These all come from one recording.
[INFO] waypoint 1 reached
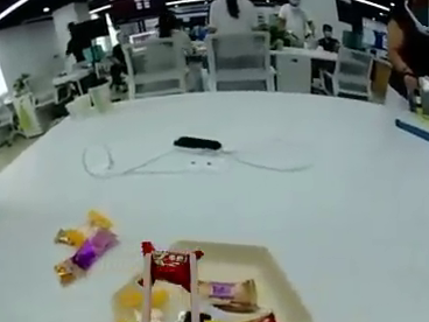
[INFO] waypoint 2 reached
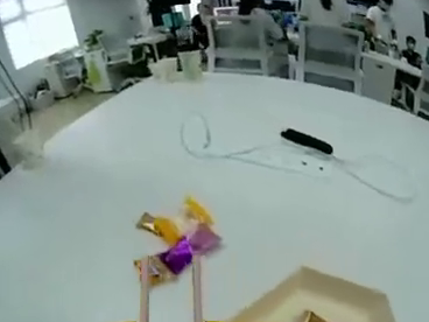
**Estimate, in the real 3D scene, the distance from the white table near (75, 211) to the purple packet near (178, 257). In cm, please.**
Approx. 21.7 centimetres

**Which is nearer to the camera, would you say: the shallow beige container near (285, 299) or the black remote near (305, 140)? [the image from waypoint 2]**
The shallow beige container

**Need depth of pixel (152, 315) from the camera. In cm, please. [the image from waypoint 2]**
Approx. 22.3 centimetres

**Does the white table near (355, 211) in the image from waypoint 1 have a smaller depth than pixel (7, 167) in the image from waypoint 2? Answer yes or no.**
Yes

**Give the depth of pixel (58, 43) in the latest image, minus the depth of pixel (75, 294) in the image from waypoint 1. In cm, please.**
367.0 centimetres

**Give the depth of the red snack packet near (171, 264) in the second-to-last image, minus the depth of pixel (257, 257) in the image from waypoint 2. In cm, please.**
-15.0 centimetres

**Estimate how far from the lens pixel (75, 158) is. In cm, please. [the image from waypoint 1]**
Approx. 61.0 centimetres

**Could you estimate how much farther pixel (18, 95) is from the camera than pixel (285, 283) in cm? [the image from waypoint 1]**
Approx. 268.3 centimetres

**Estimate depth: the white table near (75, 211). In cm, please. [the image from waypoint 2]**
Approx. 36.4 centimetres

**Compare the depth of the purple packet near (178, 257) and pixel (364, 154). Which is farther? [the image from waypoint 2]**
Pixel (364, 154)

